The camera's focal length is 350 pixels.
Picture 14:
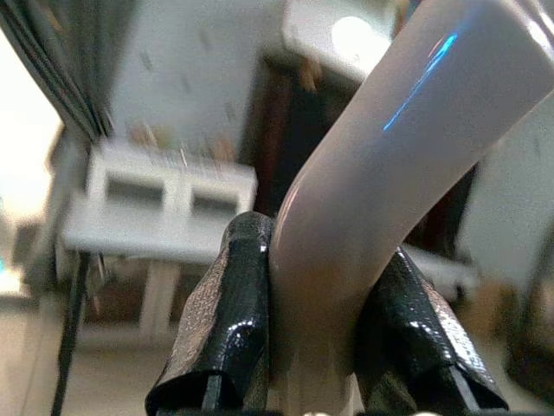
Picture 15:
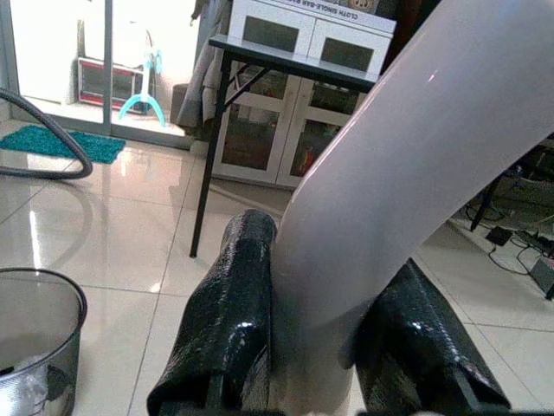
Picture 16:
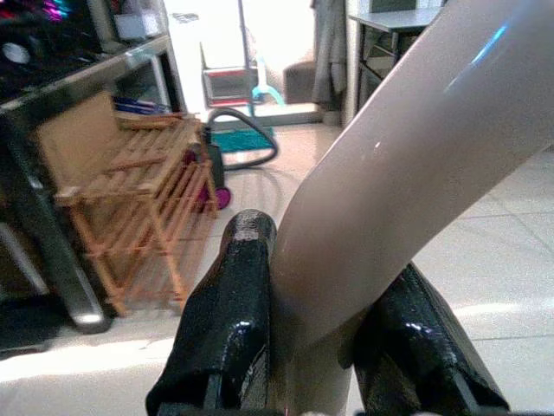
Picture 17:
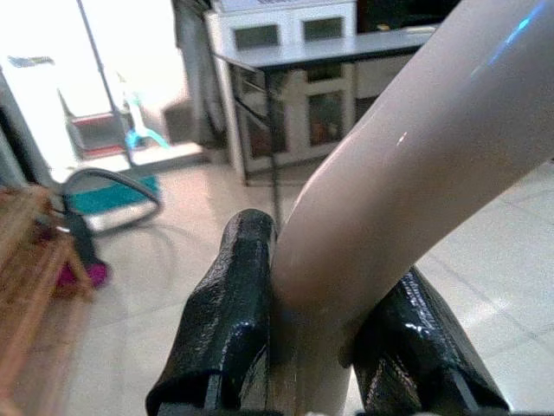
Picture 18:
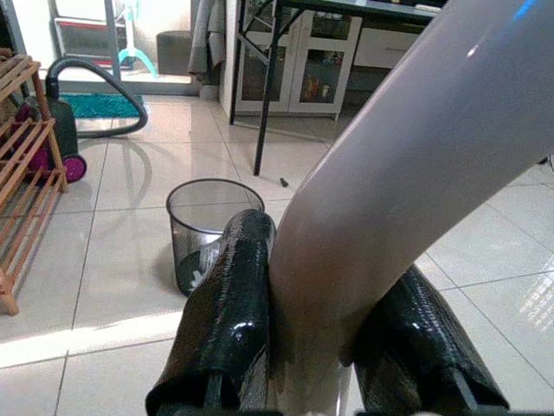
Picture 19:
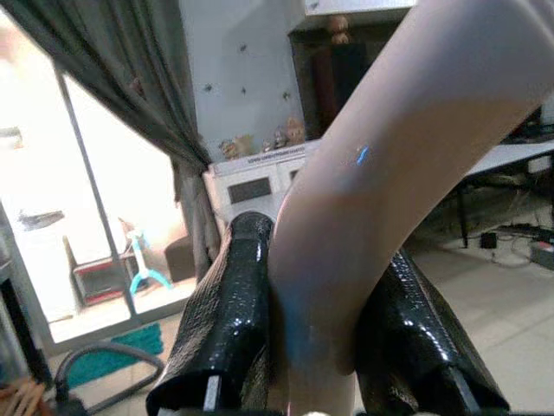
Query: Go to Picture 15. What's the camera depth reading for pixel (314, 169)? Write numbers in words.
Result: sixty-seven millimetres
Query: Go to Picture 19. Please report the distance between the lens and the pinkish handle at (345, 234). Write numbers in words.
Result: fifty-seven millimetres
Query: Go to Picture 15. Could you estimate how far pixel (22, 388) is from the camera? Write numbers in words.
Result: five hundred thirty-six millimetres
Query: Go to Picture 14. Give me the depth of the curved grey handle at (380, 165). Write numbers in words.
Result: fifty-seven millimetres
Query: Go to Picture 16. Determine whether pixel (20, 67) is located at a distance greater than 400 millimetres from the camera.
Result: yep
